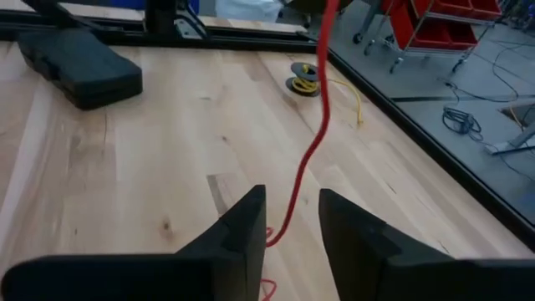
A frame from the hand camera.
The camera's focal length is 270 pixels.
real length of the black case at 79,56:
165 mm
camera depth of the wooden counter at 166,159:
313 mm
nearer of the black case at 79,56 and the yellow-corded spool at 304,82:
The black case
